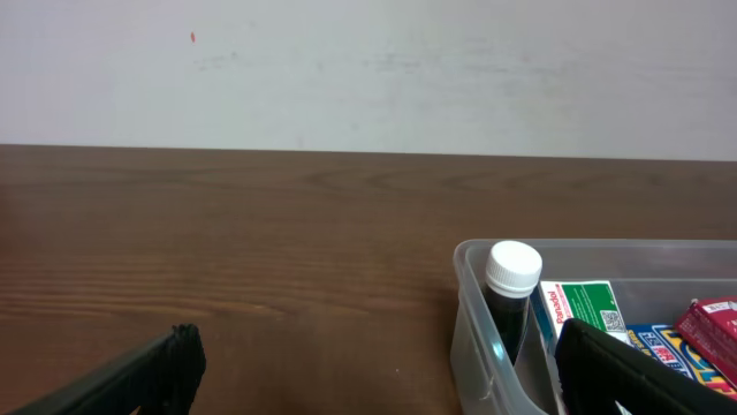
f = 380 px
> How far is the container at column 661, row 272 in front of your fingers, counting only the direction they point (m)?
0.154m
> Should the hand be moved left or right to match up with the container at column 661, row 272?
right
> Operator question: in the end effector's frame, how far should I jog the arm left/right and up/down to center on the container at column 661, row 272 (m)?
right 0.214m, then down 0.090m
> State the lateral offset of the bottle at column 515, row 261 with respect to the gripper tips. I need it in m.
right 0.082m
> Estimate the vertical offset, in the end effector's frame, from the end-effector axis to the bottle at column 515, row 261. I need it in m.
down 0.048m
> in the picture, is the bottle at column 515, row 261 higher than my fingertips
yes
